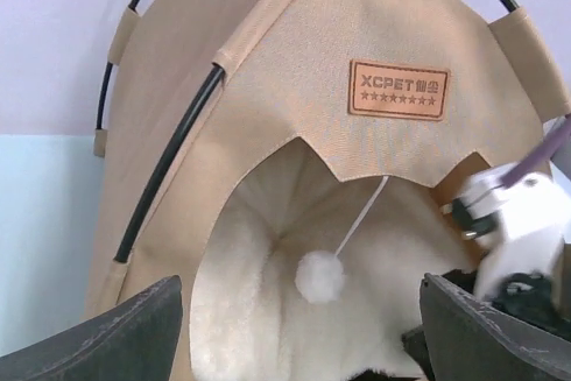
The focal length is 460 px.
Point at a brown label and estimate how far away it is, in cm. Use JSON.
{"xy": [399, 90], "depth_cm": 26.3}
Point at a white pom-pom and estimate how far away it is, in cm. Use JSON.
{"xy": [321, 277], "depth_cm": 37.1}
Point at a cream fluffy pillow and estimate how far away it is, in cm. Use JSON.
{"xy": [262, 324], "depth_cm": 36.3}
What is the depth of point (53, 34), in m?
0.50
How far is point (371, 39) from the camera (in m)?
0.25
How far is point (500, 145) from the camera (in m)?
0.29
